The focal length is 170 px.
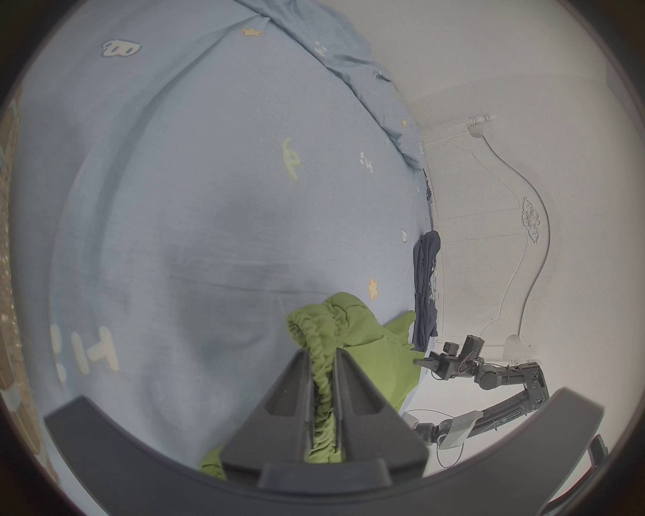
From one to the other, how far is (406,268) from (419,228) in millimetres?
271

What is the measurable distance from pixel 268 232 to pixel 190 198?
68 mm

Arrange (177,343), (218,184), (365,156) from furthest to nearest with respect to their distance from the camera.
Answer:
(365,156) → (218,184) → (177,343)

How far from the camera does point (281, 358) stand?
143mm

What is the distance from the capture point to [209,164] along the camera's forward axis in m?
0.109

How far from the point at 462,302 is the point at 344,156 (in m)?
0.898

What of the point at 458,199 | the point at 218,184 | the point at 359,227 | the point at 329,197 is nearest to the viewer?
the point at 218,184

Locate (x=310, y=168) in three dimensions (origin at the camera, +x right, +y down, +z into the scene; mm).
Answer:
(-14, -106, 192)

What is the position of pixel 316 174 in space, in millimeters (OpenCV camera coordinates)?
(-6, -101, 200)

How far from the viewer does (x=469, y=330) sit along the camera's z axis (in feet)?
2.185

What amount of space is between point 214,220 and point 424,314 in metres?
0.606

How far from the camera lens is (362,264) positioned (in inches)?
10.26

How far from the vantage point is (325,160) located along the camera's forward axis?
214 millimetres

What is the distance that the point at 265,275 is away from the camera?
141mm

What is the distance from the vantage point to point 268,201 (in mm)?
148

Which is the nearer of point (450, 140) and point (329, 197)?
point (329, 197)

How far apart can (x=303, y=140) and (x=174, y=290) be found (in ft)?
0.667

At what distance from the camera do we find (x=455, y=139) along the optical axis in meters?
0.785

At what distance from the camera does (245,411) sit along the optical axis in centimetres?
10.9

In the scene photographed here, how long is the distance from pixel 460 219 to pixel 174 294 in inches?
42.99

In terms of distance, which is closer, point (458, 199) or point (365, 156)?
point (365, 156)

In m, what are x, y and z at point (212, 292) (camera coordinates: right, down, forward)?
(-0.076, 0.024, 0.108)
